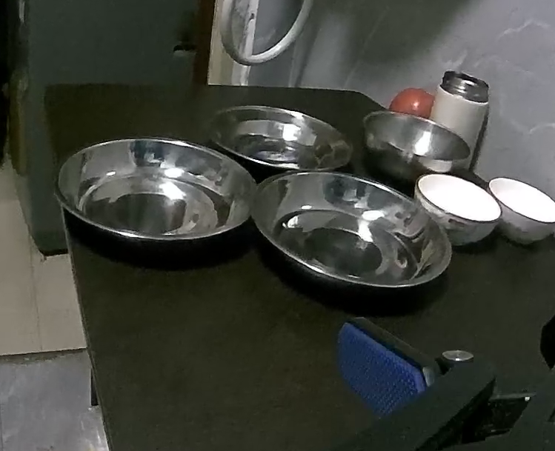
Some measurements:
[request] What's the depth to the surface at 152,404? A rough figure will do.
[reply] 29 centimeters.
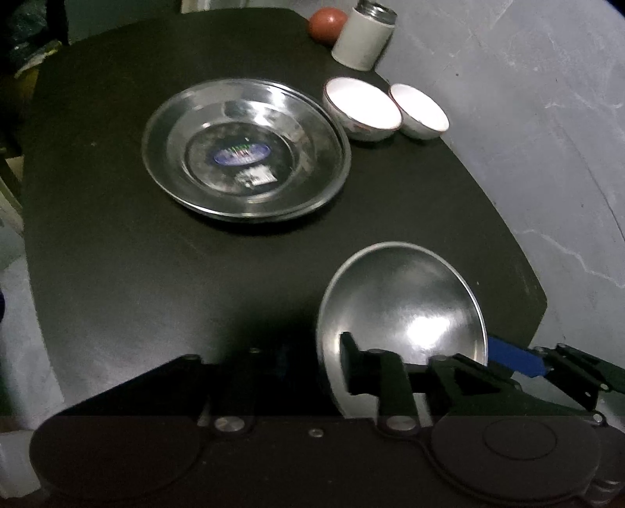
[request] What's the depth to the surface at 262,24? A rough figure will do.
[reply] 36 centimeters.
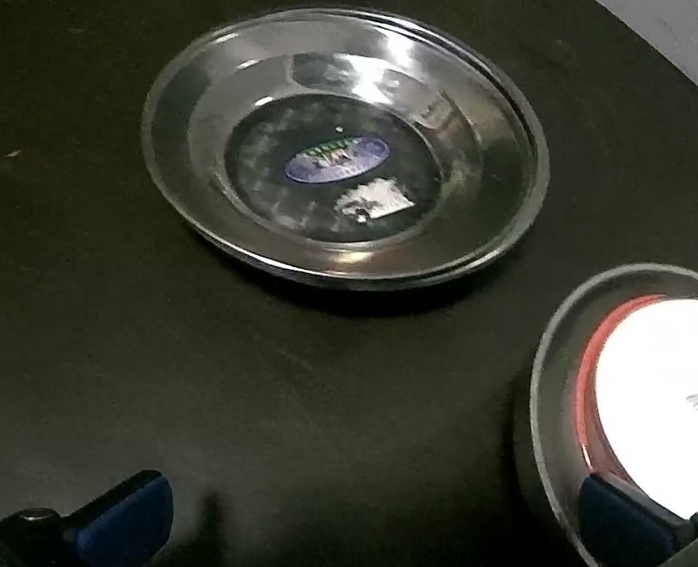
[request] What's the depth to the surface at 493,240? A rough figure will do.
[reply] 23 centimeters.
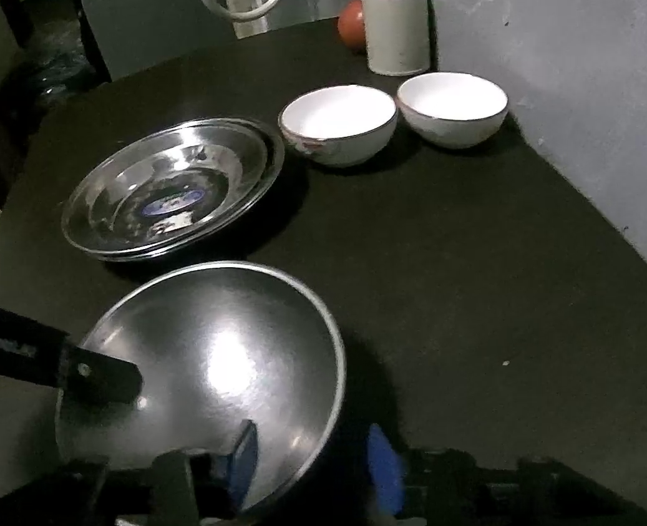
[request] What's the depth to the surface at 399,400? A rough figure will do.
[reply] 21 centimeters.
